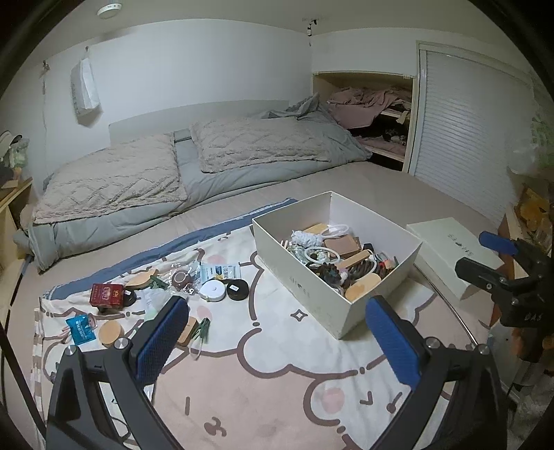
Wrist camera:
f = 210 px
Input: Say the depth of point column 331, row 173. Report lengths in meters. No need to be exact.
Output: 1.07 meters
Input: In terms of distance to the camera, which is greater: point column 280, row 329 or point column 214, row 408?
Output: point column 280, row 329
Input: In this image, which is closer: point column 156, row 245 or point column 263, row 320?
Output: point column 263, row 320
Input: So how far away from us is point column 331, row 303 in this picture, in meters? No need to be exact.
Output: 0.32 meters
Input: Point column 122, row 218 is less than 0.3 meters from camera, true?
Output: no
